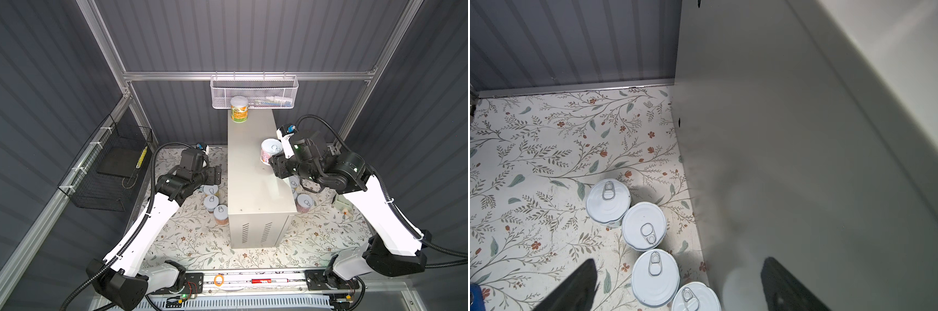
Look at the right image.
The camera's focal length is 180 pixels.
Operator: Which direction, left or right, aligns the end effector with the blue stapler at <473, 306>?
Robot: left
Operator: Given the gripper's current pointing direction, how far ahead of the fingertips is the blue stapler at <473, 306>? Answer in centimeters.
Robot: 10.6
